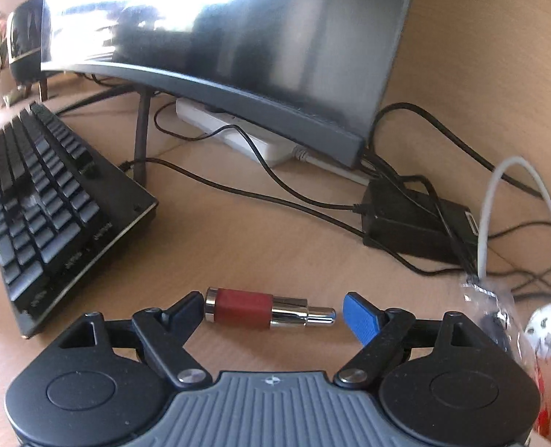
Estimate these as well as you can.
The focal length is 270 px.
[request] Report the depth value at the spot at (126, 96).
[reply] 38.4 centimeters
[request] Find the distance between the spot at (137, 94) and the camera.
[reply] 38.8 centimeters
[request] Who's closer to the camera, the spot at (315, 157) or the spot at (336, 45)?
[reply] The spot at (336, 45)
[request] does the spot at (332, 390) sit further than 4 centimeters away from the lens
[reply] Yes
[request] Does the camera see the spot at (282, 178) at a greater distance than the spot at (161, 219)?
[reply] Yes
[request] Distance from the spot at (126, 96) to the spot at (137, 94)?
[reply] 2.2 centimeters
